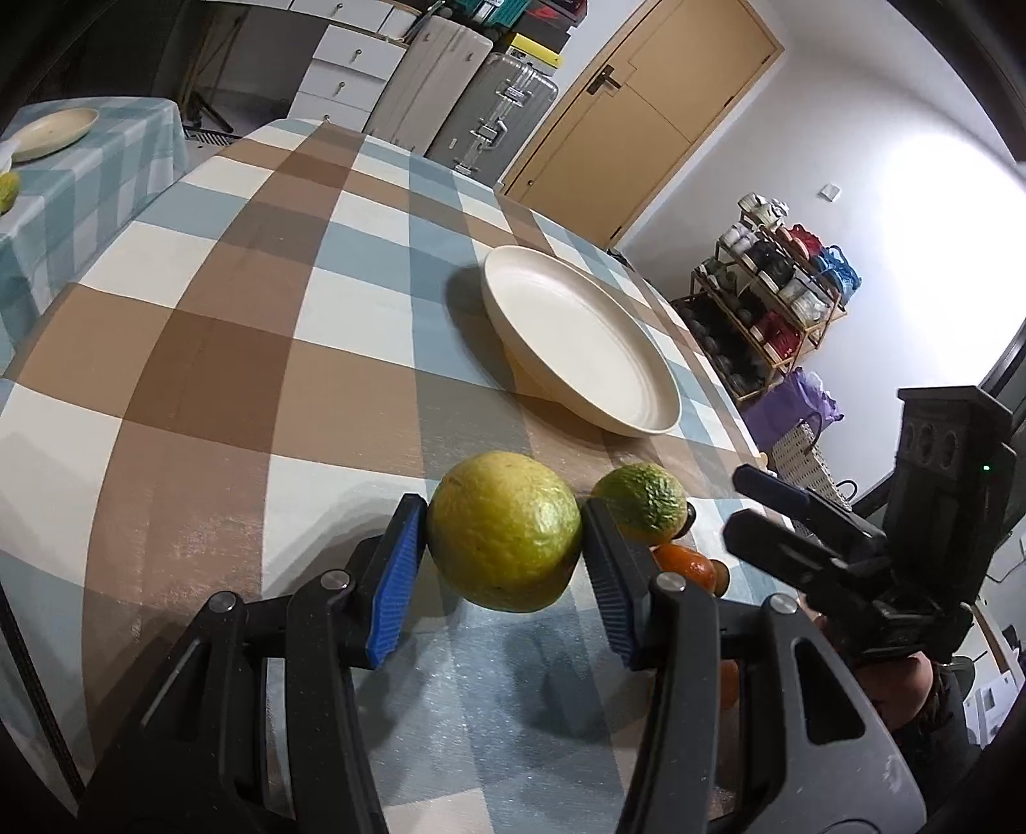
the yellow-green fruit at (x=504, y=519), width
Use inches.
1.8 inches
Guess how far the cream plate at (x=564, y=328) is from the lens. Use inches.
13.0 inches
